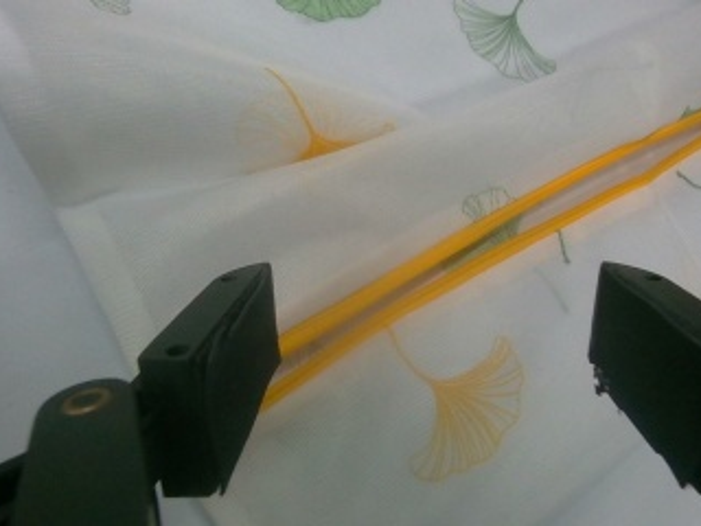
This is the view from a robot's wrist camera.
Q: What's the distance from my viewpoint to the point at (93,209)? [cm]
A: 15.3 cm
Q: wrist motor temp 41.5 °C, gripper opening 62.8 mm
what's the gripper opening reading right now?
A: The gripper opening reads 62.8 mm.
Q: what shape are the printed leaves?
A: Fan-shaped
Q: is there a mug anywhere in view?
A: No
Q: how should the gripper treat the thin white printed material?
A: Gently, avoid snagging or tearing it
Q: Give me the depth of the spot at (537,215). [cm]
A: 18.7 cm
